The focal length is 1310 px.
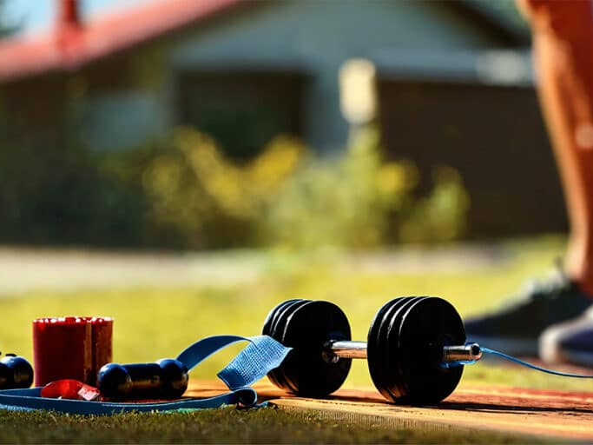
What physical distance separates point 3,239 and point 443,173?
4.10 meters

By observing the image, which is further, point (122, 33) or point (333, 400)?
point (122, 33)

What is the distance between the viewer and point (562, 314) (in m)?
3.86

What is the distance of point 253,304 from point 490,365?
3.22 meters

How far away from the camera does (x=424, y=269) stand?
8171 mm

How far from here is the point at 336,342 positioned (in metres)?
2.70

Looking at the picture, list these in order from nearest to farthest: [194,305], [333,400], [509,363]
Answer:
[333,400] < [509,363] < [194,305]

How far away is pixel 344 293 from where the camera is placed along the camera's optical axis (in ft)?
22.3

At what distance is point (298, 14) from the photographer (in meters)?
14.6

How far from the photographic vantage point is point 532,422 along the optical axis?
2230mm

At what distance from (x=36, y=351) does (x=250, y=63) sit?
463 inches

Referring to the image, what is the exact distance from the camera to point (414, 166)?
12.0m

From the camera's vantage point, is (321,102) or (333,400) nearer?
(333,400)

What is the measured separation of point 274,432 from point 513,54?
12628 millimetres

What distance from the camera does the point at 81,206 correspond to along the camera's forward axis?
1216 cm

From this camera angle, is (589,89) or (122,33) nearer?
(589,89)

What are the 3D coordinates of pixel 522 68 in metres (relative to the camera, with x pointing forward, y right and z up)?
(13.03, 2.25, 1.54)

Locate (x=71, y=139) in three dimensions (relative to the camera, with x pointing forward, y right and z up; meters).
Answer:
(13.33, -2.29, 0.85)

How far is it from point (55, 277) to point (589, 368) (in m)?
5.55

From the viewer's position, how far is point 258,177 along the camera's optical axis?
38.8 feet

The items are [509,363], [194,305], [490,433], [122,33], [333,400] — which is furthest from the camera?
[122,33]

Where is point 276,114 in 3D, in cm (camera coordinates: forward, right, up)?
(1466, -22, 121)

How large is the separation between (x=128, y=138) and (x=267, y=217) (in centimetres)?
275
